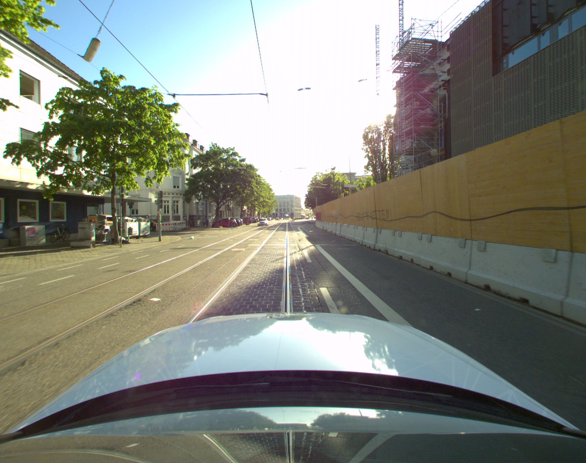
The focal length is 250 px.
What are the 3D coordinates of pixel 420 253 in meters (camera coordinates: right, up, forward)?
(4.04, -0.66, 8.30)

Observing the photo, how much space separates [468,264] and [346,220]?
12855 millimetres

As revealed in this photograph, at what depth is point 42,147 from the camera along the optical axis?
1077 cm

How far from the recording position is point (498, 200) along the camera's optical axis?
17.3 ft

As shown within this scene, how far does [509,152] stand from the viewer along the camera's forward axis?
192 inches

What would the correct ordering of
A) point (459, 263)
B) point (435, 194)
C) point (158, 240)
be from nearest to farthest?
1. point (459, 263)
2. point (435, 194)
3. point (158, 240)

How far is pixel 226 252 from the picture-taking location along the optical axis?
35.7ft

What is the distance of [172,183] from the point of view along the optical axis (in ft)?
116

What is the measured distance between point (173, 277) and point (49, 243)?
13730mm

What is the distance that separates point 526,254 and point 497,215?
92cm

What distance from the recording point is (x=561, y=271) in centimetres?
419

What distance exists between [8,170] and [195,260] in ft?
43.3

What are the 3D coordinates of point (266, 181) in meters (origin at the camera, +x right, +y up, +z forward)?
(-6.02, 11.26, 56.57)

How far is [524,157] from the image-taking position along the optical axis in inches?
181

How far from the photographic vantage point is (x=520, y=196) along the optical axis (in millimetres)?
4785

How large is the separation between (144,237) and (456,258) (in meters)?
19.6

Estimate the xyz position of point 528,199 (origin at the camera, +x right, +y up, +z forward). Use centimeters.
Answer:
(416, 57, 464)

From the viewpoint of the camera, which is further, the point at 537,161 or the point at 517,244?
the point at 517,244

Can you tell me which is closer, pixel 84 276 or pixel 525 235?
pixel 525 235

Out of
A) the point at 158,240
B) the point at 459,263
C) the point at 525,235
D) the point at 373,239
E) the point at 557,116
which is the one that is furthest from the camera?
the point at 158,240

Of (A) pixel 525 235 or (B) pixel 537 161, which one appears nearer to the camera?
(B) pixel 537 161

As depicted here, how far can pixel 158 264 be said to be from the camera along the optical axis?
8306 millimetres

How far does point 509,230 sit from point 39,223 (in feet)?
71.9
